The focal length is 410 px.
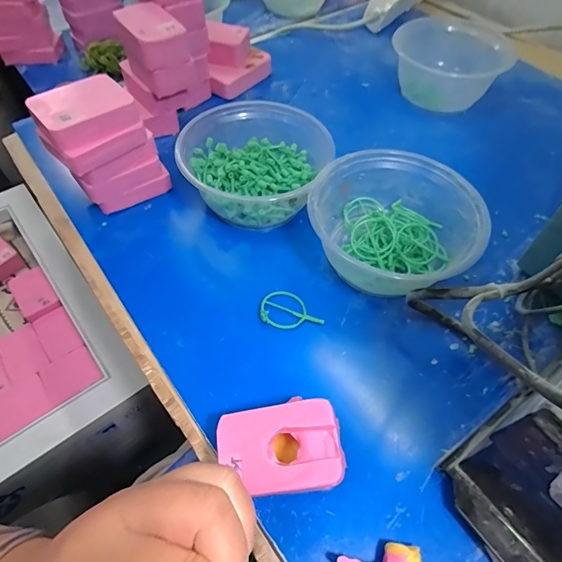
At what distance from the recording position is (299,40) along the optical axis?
1.934ft

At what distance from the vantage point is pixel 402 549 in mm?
221

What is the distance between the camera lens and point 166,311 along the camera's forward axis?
1.057 feet

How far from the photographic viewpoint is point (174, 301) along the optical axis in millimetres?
329

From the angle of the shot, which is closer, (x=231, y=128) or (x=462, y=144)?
(x=231, y=128)

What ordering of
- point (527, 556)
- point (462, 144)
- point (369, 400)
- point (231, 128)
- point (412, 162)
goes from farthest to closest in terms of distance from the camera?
point (462, 144)
point (231, 128)
point (412, 162)
point (369, 400)
point (527, 556)

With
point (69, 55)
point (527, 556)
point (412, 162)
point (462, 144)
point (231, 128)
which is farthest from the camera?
point (69, 55)

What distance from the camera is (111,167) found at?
0.347 m

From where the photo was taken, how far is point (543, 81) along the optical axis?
53.0 cm

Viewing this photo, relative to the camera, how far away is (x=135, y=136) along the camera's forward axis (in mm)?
346

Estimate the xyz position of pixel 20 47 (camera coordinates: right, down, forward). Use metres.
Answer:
(-0.341, -0.306, 0.532)

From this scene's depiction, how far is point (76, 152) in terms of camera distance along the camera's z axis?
0.321 m

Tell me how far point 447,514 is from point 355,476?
0.058m

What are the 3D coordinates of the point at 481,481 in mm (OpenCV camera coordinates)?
(115, 115, 233)

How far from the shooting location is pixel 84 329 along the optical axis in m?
0.496

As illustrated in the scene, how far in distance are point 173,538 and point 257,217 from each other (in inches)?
10.40

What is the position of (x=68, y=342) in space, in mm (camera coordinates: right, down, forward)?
(-261, 76, 499)

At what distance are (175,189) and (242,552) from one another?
0.340 meters

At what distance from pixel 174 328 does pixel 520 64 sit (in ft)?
1.886

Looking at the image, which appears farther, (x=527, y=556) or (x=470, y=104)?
(x=470, y=104)

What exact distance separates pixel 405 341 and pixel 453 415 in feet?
0.204

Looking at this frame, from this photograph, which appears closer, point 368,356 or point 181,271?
point 368,356

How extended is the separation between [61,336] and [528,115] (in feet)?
2.072
